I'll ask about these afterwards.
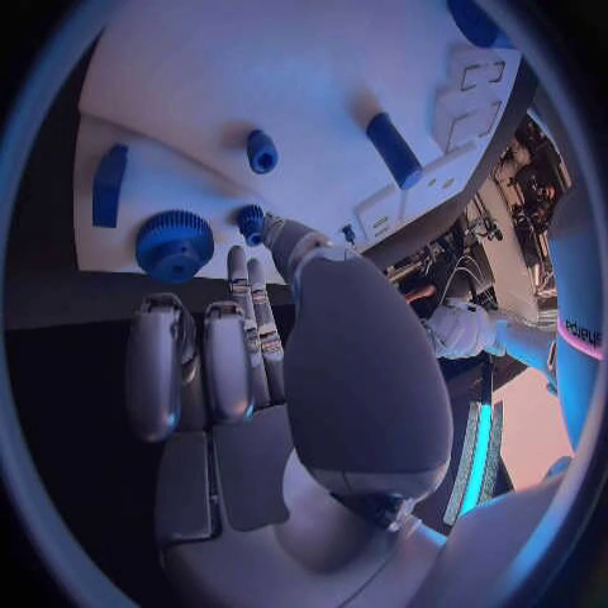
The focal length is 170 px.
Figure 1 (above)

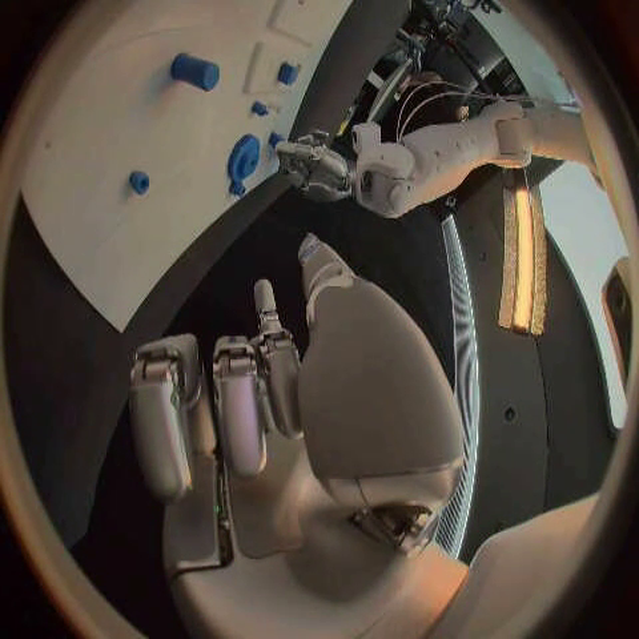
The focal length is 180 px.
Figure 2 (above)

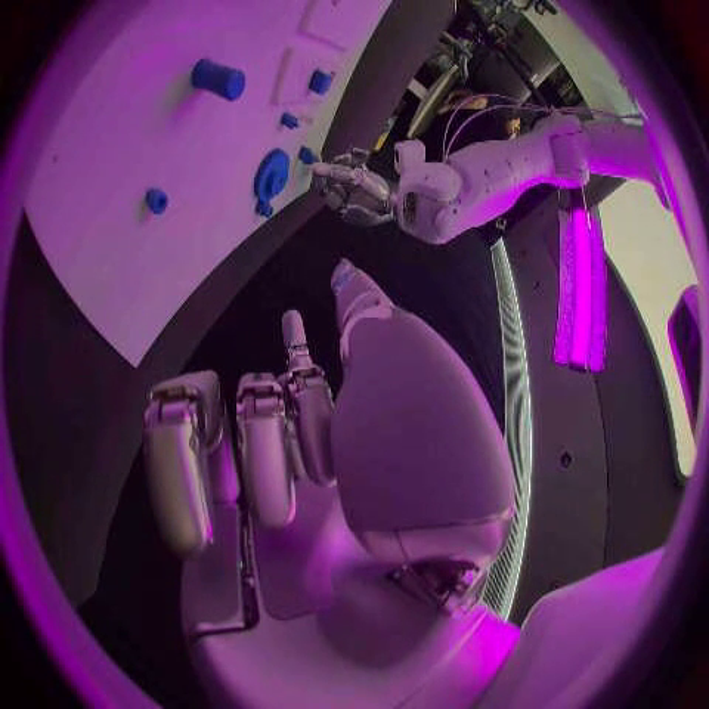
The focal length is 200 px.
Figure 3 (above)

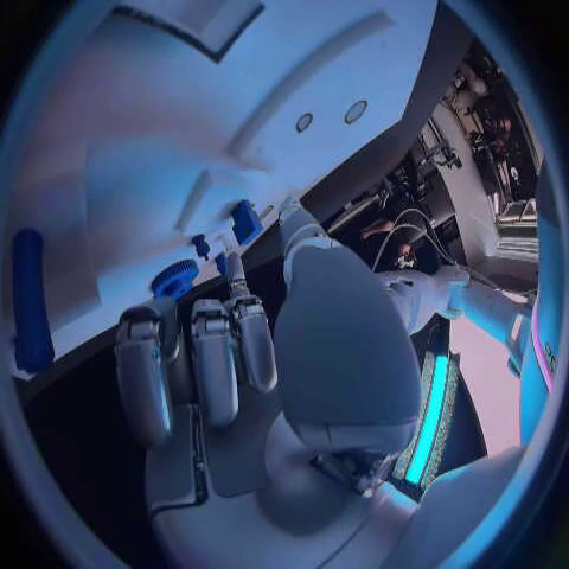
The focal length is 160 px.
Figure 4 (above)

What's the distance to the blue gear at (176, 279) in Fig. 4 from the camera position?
0.158 meters

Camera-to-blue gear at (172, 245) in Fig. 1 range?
0.096 meters

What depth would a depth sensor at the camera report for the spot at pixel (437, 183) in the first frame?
0.164 meters

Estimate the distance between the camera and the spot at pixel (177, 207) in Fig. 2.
0.158 meters

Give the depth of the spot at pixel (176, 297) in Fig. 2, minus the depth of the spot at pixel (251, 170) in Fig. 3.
0.088 meters

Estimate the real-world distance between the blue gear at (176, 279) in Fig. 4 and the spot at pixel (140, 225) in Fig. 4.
0.089 meters

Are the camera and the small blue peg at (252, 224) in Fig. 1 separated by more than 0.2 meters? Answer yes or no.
no

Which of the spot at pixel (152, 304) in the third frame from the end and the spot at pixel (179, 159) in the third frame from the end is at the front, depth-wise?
the spot at pixel (179, 159) in the third frame from the end

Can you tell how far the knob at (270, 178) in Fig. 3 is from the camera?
0.209 meters

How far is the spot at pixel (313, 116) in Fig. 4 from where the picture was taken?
0.081 meters

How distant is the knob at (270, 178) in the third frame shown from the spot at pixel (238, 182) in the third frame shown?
0.050 meters

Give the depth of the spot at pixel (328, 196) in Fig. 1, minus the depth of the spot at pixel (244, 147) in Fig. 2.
-0.049 meters

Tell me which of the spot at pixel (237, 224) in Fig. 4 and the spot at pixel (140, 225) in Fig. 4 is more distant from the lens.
the spot at pixel (237, 224) in Fig. 4

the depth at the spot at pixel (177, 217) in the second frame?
0.168 meters

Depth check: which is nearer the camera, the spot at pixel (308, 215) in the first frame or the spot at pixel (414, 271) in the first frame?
the spot at pixel (308, 215) in the first frame

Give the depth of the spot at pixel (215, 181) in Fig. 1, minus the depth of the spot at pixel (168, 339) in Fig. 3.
-0.125 meters

